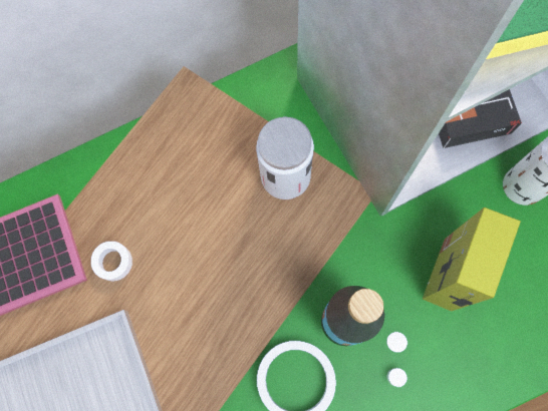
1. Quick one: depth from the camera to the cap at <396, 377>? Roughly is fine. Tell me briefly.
It's 731 mm away.
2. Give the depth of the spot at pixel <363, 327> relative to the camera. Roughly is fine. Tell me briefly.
That's 593 mm.
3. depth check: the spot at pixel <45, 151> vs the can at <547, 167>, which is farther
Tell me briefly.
Farther: the spot at pixel <45, 151>
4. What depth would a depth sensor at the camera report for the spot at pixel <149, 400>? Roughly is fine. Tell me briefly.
Roughly 742 mm.
